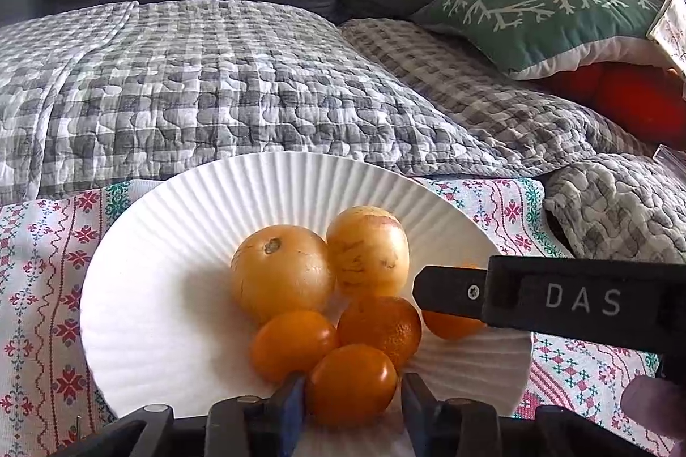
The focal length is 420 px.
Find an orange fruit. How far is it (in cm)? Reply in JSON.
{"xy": [352, 385], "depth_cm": 14.9}
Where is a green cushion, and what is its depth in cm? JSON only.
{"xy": [549, 11], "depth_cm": 37.6}
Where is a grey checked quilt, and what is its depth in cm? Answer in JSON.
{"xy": [169, 85], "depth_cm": 27.7}
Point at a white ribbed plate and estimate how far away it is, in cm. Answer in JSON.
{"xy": [152, 306], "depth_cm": 18.0}
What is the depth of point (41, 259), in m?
0.196
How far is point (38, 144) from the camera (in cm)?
22.0
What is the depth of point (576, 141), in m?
0.349
